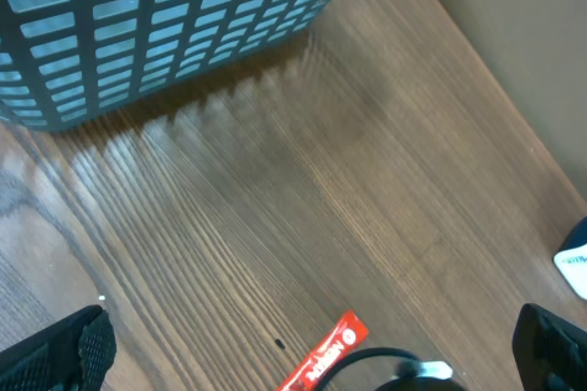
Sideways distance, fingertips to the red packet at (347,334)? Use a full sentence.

Compared with the fingertips, the red packet at (347,334) sits off to the side by 3.5 centimetres right.

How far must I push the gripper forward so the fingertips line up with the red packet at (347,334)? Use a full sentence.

The along-axis distance from the fingertips to the red packet at (347,334) works out to 23.6 centimetres.

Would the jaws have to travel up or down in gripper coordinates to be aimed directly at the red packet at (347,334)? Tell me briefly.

Move down.

